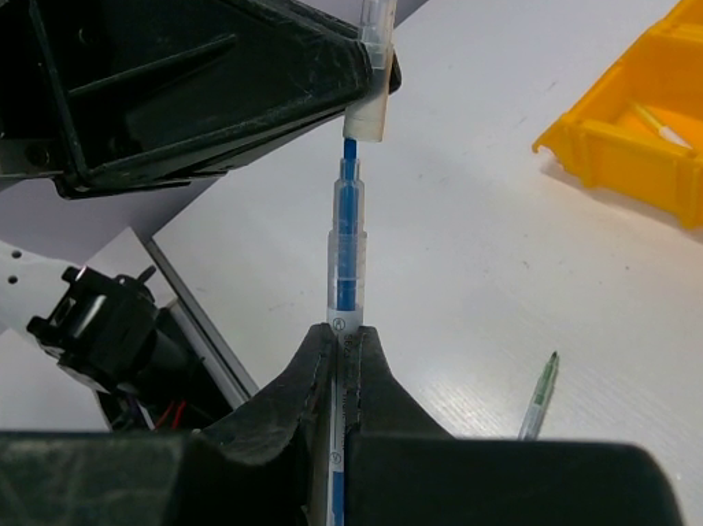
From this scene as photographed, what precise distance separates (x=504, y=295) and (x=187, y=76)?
0.350 metres

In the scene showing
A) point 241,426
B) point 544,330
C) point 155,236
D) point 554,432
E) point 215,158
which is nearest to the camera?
point 241,426

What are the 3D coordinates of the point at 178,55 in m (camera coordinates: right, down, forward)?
(-0.044, -0.053, 0.139)

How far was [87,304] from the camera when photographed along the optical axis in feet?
1.391

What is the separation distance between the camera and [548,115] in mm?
541

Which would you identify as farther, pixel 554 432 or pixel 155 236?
pixel 155 236

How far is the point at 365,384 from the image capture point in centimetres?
10.0

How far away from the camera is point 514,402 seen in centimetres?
38.3

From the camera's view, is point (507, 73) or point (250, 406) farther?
point (507, 73)

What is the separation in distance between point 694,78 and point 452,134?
0.229 metres

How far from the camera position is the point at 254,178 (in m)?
0.695

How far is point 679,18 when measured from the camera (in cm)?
49.2

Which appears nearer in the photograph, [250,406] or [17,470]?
[17,470]

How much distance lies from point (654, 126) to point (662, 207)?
9.0 cm

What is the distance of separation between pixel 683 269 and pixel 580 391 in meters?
0.122

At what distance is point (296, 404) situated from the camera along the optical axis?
90mm

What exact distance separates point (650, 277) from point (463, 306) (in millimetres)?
143

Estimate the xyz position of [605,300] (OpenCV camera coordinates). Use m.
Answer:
(0.191, 0.029, 0.399)

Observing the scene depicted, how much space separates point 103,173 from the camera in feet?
0.483

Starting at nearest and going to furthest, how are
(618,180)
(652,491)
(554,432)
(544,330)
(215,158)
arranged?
(652,491) < (215,158) < (554,432) < (544,330) < (618,180)

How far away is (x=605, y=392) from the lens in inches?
14.20

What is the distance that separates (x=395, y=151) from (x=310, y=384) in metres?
0.533

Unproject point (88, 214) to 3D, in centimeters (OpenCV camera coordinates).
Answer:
(-34.1, -6.3, 70.3)
